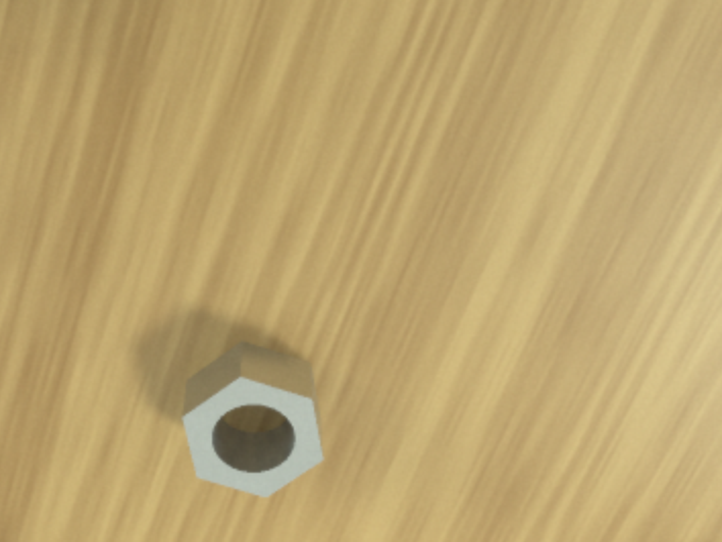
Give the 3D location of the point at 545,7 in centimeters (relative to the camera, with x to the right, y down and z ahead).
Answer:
(2.5, -3.5, 17.1)

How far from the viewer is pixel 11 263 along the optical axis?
0.185m

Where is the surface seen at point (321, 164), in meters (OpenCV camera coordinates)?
(-0.006, -0.015, 0.180)

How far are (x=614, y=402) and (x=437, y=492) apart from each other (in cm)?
3.2

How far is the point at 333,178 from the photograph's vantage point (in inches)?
7.13

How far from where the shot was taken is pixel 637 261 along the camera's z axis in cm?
19.0

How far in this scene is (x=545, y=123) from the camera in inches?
7.05

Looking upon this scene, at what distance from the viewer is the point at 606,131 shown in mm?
180

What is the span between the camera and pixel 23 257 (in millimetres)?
184

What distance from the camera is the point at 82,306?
0.620 feet

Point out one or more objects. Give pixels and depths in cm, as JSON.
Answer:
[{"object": "nut", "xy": [253, 451], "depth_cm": 19.7}]

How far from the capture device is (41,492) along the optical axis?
0.205m
